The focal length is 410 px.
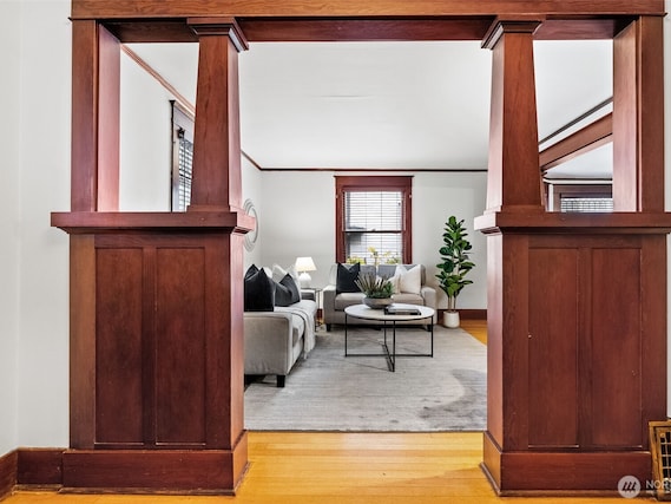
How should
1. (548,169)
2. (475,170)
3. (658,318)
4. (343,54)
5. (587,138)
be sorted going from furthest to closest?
(475,170) > (548,169) > (587,138) > (343,54) > (658,318)

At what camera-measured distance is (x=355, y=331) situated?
5.80 m

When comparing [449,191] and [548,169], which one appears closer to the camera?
[548,169]

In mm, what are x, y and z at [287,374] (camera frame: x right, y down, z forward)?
(-410, 1047, 3533)

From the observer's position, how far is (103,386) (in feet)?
6.42

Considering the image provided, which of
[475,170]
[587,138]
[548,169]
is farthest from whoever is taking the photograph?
[475,170]

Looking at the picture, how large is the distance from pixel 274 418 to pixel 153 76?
274 centimetres

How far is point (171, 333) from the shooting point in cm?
194

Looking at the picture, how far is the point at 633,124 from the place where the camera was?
1.88 meters

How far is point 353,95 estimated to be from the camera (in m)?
3.72

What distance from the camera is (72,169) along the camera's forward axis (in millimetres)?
1979

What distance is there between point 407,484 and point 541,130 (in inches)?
167

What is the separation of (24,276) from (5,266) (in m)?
0.09

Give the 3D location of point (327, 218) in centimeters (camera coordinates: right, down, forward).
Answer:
(-14, -57, 718)

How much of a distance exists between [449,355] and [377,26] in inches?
135

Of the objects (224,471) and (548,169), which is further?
(548,169)

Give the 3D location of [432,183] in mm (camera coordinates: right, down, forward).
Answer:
(1678, -1184, 7084)

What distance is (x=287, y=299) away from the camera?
4.45 meters

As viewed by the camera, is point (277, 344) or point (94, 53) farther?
point (277, 344)

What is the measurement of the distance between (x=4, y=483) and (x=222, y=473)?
3.18 feet

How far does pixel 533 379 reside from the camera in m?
1.85

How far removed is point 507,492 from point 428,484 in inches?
13.7

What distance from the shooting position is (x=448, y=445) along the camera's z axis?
7.62ft
